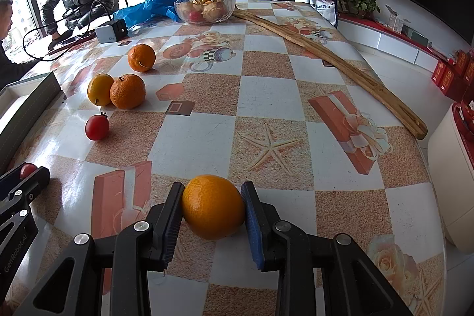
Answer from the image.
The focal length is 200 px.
Operator: Which way does the cherry tomato at (96, 129) slide in the picture if it's pulled away from the orange at (211, 202), left or right?
Robot: left
Operator: Towing the orange at (211, 202) and the round tan fruit at (99, 84) away from the lens together, is the round tan fruit at (99, 84) the trailing one?
Robot: no
Operator: A tray lid slides in from the camera's right side. Which is hidden first: the orange at (211, 202) or the cherry tomato at (96, 129)?
Robot: the orange
Operator: Which fits the blank to make this false, closer to or farther from: 'the orange at (211, 202) is ___ the camera than the cherry tomato at (96, 129)'?
Robot: farther from
